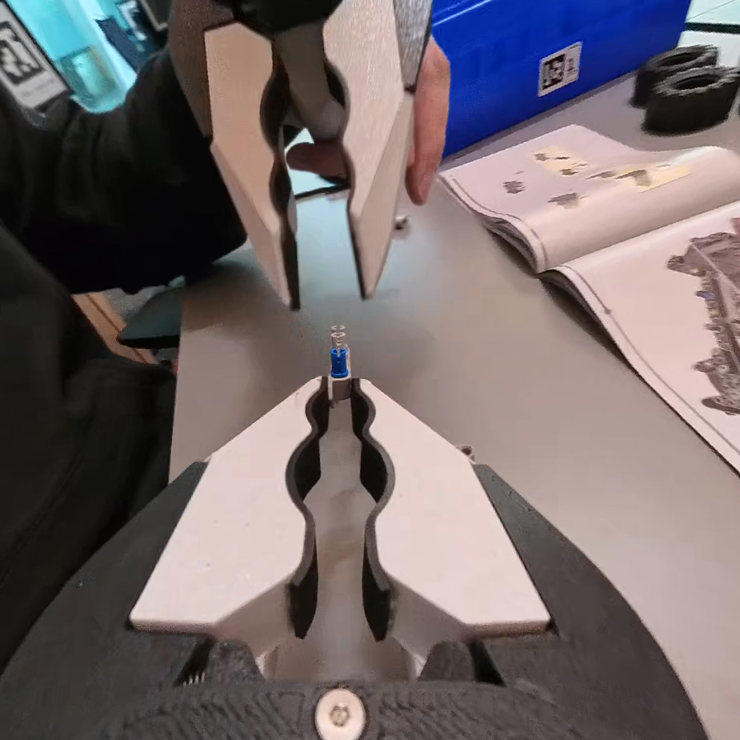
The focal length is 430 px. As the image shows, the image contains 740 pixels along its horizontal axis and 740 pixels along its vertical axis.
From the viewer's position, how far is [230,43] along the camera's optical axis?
0.17 metres

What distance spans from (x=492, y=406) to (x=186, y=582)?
0.18m

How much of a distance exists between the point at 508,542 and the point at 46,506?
0.841 feet

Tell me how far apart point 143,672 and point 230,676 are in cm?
1.2

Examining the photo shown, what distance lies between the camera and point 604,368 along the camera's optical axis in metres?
0.22

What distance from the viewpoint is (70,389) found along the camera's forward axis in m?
0.28

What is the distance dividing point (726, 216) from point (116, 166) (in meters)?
0.39

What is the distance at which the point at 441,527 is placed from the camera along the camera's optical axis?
7.7 centimetres

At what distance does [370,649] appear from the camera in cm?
14.7

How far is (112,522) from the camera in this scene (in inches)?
9.45

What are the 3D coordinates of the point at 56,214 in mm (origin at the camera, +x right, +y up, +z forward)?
(-253, 121, 343)

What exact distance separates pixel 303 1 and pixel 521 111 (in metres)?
0.36

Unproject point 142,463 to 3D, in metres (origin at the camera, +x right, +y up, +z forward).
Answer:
(-0.155, -0.066, 0.273)

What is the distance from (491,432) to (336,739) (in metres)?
0.17

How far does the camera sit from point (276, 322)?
32.7cm

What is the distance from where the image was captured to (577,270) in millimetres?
255

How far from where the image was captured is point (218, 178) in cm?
32.4

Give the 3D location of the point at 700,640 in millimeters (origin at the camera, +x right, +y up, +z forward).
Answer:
(102, -85, 131)
